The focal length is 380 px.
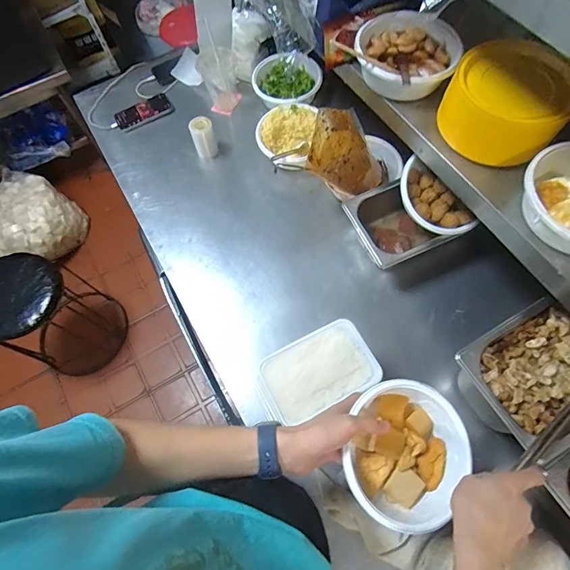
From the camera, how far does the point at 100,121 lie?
0.981m

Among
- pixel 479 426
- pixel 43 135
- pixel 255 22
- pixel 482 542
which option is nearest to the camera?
pixel 482 542

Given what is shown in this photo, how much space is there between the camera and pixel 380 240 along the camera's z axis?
29.90 inches

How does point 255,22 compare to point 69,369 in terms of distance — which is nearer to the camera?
point 255,22

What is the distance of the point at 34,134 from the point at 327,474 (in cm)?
177.1

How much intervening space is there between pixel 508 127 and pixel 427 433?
17.64 inches

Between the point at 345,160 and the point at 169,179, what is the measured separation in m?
0.433

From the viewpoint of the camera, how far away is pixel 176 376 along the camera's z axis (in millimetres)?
1486

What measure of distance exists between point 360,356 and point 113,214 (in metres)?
1.568

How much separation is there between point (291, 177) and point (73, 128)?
1.292m

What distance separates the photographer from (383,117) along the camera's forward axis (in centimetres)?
74.5

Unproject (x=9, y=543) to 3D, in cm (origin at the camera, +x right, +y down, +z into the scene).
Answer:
(-15.3, 14.3, 20.9)

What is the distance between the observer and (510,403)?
22.40 inches

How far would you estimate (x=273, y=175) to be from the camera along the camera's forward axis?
867 millimetres

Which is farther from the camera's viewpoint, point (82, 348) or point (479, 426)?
point (82, 348)

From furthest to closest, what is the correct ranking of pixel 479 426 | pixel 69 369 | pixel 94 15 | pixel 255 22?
pixel 94 15, pixel 69 369, pixel 255 22, pixel 479 426

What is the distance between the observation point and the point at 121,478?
403 mm

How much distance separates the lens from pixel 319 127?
75.4 centimetres

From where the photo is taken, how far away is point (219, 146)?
91.7 cm

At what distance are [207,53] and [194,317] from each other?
627 mm

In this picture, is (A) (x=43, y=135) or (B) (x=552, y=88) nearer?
(B) (x=552, y=88)

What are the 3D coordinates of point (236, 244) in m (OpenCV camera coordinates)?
(-0.103, -0.085, 0.804)

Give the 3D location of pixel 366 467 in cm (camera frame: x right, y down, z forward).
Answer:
(10.4, 23.3, 48.3)
